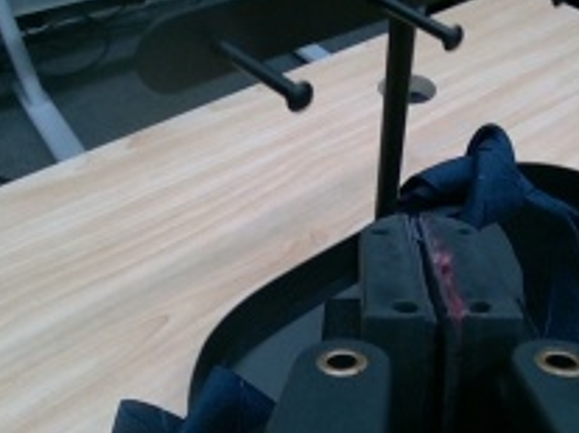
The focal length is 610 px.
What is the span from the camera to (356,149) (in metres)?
0.46

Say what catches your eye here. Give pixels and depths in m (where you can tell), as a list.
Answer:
- rack pegs [261, 71]: 0.178 m
- dark blue strap [524, 224]

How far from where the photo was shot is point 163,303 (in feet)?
1.18

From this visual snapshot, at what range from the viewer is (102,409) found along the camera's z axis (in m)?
0.31

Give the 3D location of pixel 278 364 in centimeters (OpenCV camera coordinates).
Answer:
(-0.5, 7.8, 32.0)

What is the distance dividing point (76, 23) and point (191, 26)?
2.04 m

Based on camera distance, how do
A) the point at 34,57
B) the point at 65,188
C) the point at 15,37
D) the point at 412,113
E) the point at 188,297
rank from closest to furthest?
the point at 188,297 → the point at 65,188 → the point at 412,113 → the point at 15,37 → the point at 34,57

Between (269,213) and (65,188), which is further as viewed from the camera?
(65,188)

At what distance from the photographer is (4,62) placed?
1874 mm

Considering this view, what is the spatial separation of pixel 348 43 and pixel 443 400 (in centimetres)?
197.8

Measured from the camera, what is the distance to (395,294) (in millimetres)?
83

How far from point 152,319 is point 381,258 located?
27.7 cm

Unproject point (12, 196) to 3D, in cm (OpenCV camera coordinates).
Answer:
(-18.6, -1.3, 43.4)

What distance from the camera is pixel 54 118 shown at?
62.20 inches

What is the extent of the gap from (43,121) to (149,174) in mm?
1251

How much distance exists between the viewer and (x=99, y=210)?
421 millimetres

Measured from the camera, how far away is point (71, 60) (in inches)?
73.74
